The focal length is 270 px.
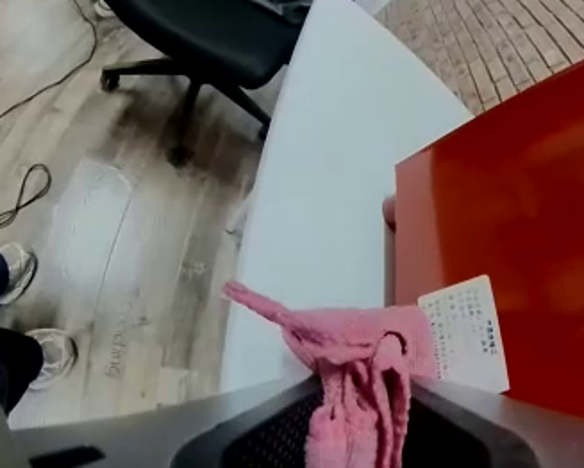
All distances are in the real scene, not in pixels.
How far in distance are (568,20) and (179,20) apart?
3.635ft

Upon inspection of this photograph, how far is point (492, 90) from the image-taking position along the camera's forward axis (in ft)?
2.15

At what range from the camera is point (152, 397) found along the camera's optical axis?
671 millimetres

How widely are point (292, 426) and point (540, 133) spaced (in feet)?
0.51

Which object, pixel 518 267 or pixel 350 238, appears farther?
pixel 350 238

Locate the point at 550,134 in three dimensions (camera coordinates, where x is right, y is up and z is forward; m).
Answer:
(0.108, 0.045, 0.079)

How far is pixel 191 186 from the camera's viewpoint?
36.58 inches

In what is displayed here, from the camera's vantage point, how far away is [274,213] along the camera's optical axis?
0.15 metres

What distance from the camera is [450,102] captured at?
36.1 centimetres

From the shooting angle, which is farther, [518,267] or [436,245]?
[436,245]

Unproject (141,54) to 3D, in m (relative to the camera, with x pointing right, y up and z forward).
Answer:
(-0.636, 0.707, 0.961)

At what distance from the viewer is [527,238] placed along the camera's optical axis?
0.08 metres

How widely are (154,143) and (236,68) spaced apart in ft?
1.53

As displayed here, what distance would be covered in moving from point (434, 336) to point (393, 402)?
0.141ft

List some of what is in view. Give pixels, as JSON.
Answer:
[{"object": "cloth", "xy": [354, 433]}]

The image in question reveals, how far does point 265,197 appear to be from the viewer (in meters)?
0.15

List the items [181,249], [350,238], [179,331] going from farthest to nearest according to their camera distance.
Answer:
1. [181,249]
2. [179,331]
3. [350,238]

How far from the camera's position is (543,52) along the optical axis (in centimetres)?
49.6
